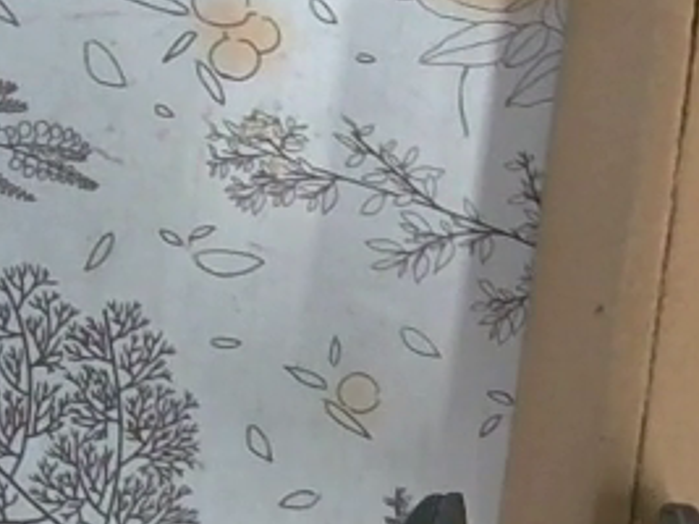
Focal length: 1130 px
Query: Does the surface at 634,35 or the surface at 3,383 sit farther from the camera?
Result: surface at 3,383
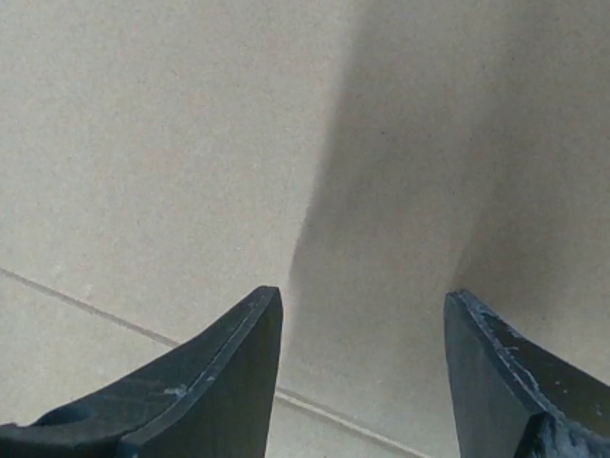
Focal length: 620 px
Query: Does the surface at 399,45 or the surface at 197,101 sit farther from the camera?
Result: surface at 197,101
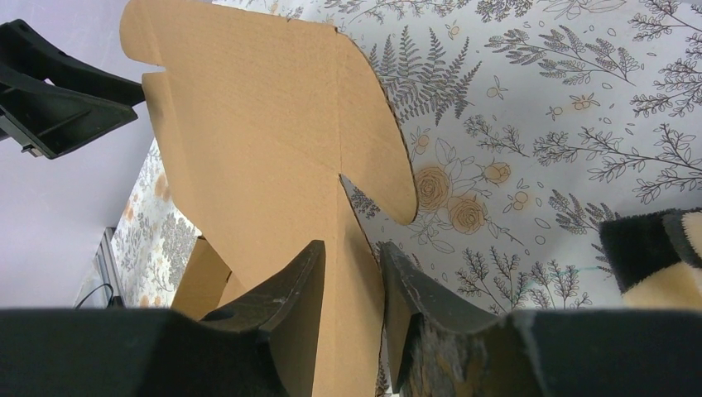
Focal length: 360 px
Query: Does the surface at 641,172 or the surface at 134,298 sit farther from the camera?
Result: surface at 134,298
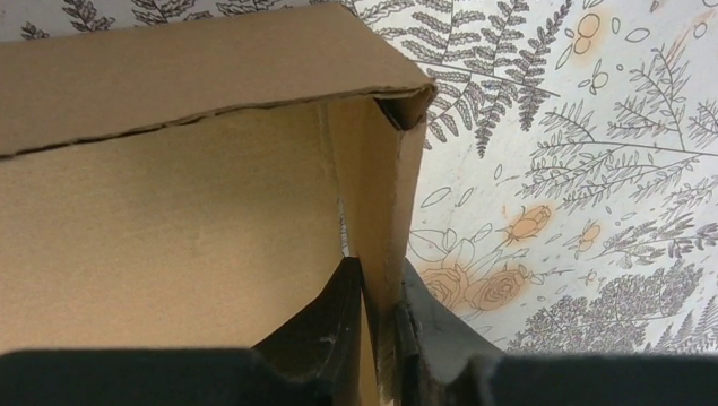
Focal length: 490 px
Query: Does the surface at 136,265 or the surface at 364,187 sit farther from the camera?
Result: surface at 136,265
